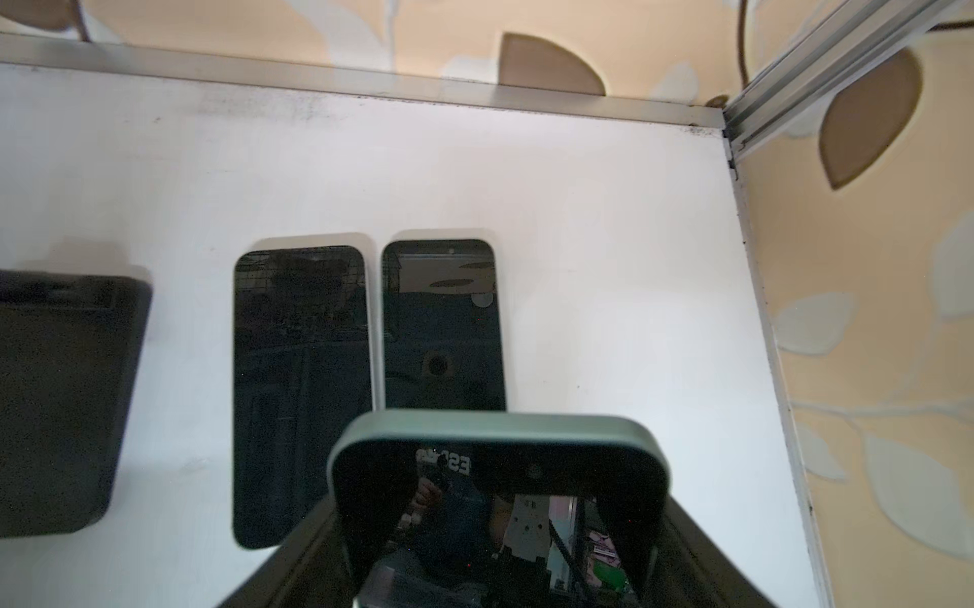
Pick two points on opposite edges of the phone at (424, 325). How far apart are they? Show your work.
Actual size ≈ 7.0 cm
Opposite edges: (384, 327), (499, 324)
Size in pixels = sqrt((499 - 384)^2 + (327 - 324)^2) = 115 px
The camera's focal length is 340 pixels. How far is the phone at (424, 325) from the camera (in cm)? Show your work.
Depth = focal length * actual size / size in pixels = 340 * 7.0 / 115 = 20.7 cm
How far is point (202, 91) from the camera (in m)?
0.22
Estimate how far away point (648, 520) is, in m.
0.07
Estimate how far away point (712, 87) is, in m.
0.30
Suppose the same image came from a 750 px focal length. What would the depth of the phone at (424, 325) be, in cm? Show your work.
Depth = focal length * actual size / size in pixels = 750 * 7.0 / 115 = 45.7 cm
